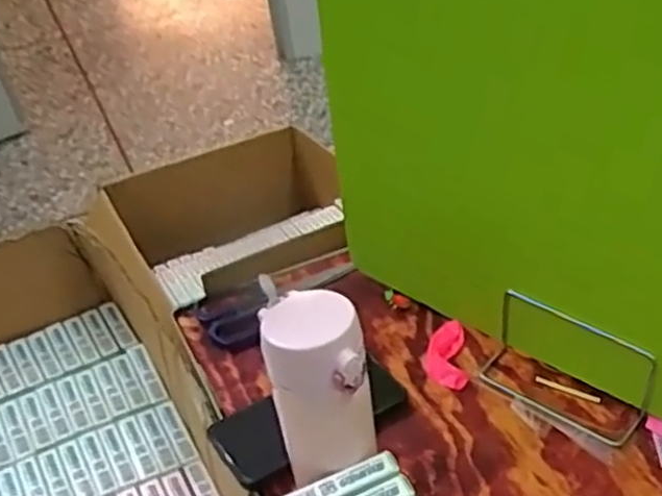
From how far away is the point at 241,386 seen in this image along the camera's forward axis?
72.5cm

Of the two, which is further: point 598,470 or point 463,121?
point 463,121

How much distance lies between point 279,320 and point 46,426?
1.580 ft

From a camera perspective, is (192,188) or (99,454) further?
(192,188)

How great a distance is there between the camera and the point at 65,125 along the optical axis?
7.980ft

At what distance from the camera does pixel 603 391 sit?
651 mm

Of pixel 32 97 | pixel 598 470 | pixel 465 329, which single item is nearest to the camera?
pixel 598 470

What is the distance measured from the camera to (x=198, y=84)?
2595 millimetres

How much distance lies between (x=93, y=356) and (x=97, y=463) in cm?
16.8

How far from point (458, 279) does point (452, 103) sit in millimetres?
191

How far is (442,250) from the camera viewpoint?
32.35 inches

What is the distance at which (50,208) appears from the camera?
2.215 meters

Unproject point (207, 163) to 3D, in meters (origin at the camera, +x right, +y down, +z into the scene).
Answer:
(-0.195, -0.133, 1.339)

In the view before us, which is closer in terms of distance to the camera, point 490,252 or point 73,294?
point 490,252

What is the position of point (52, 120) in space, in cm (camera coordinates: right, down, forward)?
(-78.2, -35.0, 241.8)

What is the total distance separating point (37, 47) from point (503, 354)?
245.4cm

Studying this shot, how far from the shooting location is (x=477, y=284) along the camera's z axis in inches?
32.50

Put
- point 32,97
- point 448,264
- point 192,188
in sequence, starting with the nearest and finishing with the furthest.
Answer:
point 448,264
point 192,188
point 32,97

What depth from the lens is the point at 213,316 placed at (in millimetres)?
808

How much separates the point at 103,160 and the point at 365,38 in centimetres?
173.8

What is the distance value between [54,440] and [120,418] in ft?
0.230

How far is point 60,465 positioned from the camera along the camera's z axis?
2.770ft

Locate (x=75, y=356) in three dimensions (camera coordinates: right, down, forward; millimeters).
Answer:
(-304, 137, 968)
